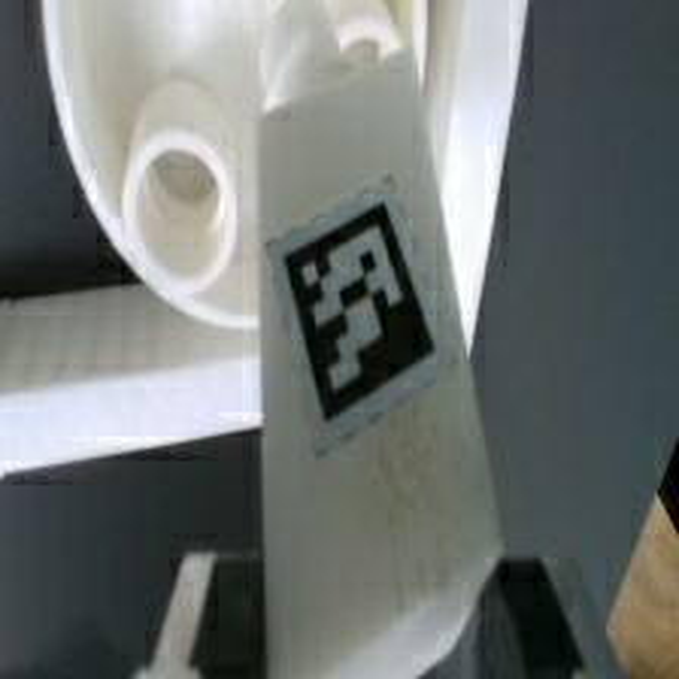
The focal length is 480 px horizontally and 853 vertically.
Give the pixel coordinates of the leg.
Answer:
(365, 365)

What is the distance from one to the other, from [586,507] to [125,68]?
0.269 m

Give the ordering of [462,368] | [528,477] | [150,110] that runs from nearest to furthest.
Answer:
[462,368] → [150,110] → [528,477]

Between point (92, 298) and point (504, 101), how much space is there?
5.77 inches

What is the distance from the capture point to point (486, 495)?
0.072m

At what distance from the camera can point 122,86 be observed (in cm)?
13.6

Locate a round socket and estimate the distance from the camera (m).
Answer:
(177, 195), 0.152 m

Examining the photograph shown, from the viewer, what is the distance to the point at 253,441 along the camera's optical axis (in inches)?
8.58

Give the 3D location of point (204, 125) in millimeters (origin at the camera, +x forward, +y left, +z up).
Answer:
(127, 37, 31)

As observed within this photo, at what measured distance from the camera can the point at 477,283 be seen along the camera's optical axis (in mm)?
175

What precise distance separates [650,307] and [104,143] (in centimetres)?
23.5

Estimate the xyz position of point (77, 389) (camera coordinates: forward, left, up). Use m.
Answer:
(0.158, 0.088, -0.010)

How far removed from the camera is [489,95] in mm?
145

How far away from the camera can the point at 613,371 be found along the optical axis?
24.3 centimetres

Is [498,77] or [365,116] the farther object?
[498,77]

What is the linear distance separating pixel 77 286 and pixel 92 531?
7.7 cm

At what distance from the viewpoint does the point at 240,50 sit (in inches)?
5.53

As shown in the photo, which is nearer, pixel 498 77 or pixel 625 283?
pixel 498 77

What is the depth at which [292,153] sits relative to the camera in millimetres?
87
